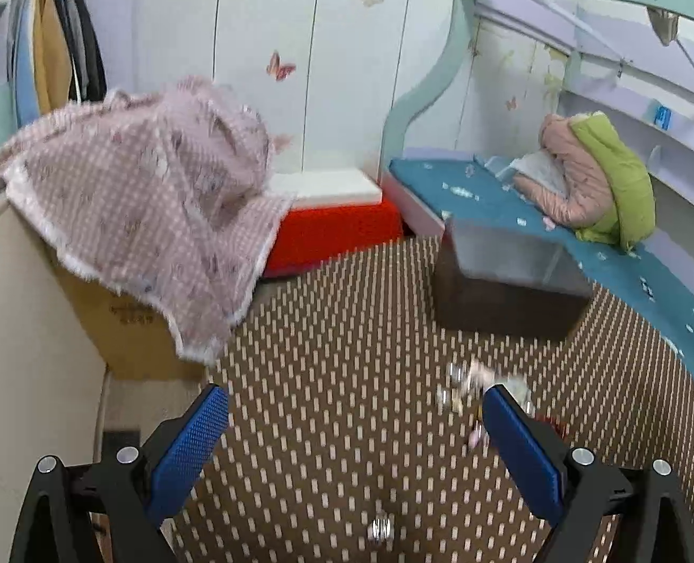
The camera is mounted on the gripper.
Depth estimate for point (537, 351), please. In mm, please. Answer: 270mm or so.
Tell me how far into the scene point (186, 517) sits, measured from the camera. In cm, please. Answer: Estimated at 14.3cm.
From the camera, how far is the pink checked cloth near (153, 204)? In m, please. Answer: It's 0.599m away.
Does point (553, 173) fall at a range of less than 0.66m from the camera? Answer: No.
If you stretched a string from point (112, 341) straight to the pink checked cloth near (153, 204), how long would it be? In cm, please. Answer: Around 54.3cm.
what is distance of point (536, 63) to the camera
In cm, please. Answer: Looks like 130.0cm.
